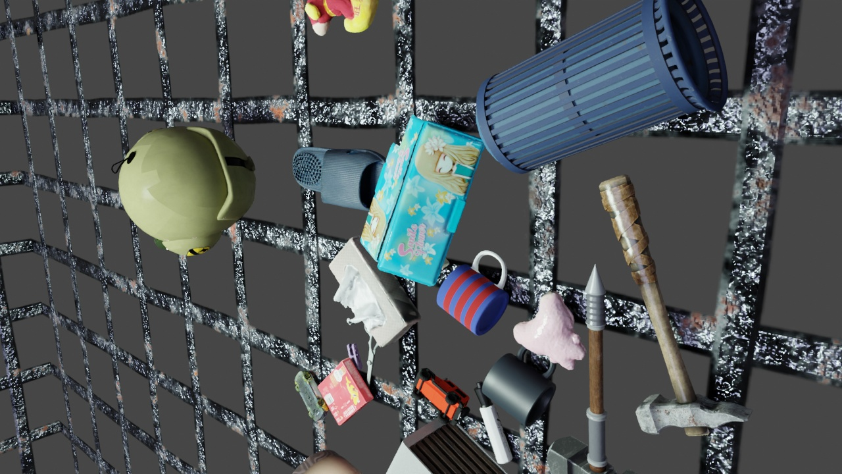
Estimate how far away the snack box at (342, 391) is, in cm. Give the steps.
Edges: (331, 370), (357, 411)
Actual span ≈ 9.2 cm
Apparent span = √((357 - 331)² + (411 - 370)²) = 49 px
Focal length ≈ 600 px
Distance = focal length × actual span / apparent span = 600 × 9.2 / 49 = 112.7 cm
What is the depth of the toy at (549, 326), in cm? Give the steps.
Edges: (521, 321), (573, 369)
Actual span ≈ 9.5 cm
Apparent span = √((573 - 521)² + (369 - 321)²) = 71 px
Distance = focal length × actual span / apparent span = 600 × 9.5 / 71 = 80.3 cm
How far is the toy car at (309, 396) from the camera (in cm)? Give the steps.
Edges: (300, 370), (321, 420)
Actual span ≈ 10.8 cm
Apparent span = √((321 - 300)² + (420 - 370)²) = 54 px
Distance = focal length × actual span / apparent span = 600 × 10.8 / 54 = 120.0 cm
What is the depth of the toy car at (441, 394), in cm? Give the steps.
Edges: (419, 373), (464, 414)
Actual span ≈ 9.9 cm
Apparent span = √((464 - 419)² + (414 - 373)²) = 61 px
Distance = focal length × actual span / apparent span = 600 × 9.9 / 61 = 97.4 cm
